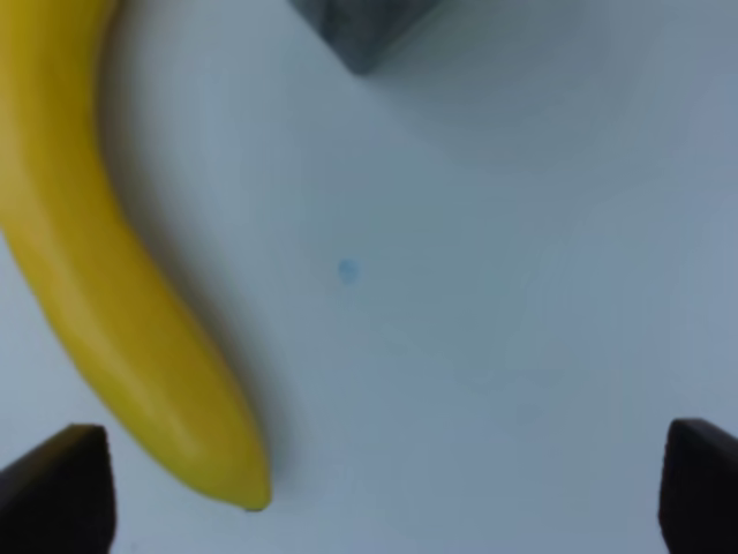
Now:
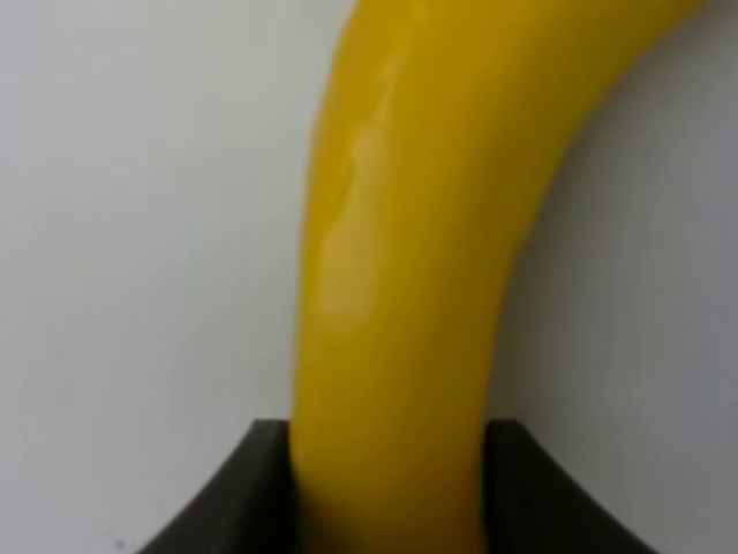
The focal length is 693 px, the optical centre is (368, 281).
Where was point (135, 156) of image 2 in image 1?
out of view
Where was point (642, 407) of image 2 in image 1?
[262, 222]
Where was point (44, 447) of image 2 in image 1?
out of view
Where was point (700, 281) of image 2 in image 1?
[276, 139]
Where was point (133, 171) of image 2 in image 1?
out of view
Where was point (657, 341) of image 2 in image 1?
[261, 179]
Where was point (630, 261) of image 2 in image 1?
[234, 132]
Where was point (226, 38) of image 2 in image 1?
out of view
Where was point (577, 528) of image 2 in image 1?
on the gripper
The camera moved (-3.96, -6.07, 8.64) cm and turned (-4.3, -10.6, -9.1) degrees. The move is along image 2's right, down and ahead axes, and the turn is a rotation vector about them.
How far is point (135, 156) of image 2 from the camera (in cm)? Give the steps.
Same point in image 1: out of view, so can't triangulate
Estimated depth ~ 13.1 cm
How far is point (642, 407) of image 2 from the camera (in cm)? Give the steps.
Same point in image 1: (262, 222)
Lens distortion: small
Without the rotation = (262, 222) rotated by (4.3, 10.6, 9.1) degrees = (405, 164)
Disparity in y = 164 - 407 = -243 px
Pixels from centre = 164 - 281 = -117 px
Depth = (focal length * move down - pixels from centre * move ahead) / disparity = (693 * (-6.07) - (-117) * 8.64) / (-243) = (-4206.51 - (-1010.88)) / (-243) = -3195.63 / (-243) = 13.2 cm
